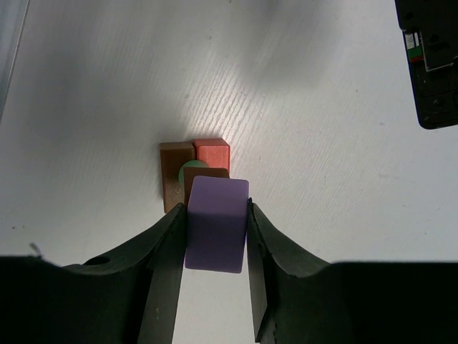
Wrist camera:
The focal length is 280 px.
Q1. Identify which of the brown block near 175,153 and the lilac block near 218,200 is farther from the gripper's fingertips.
[A] the brown block
[B] the lilac block
A1. [A] the brown block

Q2. Along the camera's depth axis, is the lilac block near 218,200 farther or closer than the red-orange block near 212,150?
[A] farther
[B] closer
A2. [B] closer

